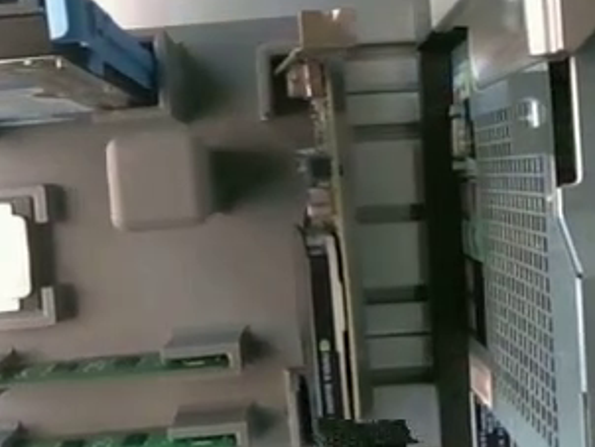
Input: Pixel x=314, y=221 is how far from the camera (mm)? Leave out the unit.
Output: 324
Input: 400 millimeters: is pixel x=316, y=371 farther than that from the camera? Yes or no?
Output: no
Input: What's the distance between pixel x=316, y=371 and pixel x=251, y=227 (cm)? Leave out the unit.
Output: 9.1
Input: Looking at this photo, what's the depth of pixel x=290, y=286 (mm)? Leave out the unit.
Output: 372
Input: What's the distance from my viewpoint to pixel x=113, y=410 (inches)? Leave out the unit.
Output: 14.9
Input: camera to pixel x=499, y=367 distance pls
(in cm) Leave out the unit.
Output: 30.9
